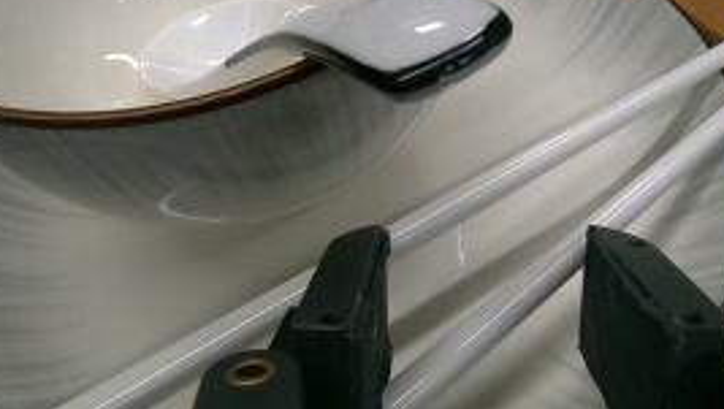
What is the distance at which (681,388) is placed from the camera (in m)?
0.063

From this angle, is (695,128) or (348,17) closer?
(348,17)

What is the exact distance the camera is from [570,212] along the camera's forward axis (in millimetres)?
141

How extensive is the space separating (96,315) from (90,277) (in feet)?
0.036

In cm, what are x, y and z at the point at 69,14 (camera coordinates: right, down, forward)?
(-6.6, -4.3, 14.3)

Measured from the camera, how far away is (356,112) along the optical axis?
0.096m

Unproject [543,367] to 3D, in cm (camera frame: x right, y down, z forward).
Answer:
(3.9, 3.4, 12.0)

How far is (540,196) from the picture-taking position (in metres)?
0.145

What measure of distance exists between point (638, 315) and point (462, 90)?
10.9cm

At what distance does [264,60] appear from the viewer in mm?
95

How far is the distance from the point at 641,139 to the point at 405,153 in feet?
0.201

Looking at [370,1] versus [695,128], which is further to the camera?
[695,128]

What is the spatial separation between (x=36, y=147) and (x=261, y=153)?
3.2 cm

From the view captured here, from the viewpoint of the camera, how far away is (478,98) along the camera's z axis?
6.55 inches

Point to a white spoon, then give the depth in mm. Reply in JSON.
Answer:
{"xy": [394, 31], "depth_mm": 65}

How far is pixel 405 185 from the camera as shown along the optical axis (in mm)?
154

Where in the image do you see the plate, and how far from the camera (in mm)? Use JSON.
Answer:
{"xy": [55, 293], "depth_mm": 141}

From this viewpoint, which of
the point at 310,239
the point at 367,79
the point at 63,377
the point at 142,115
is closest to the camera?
the point at 367,79

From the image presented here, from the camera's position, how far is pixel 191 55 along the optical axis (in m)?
0.155
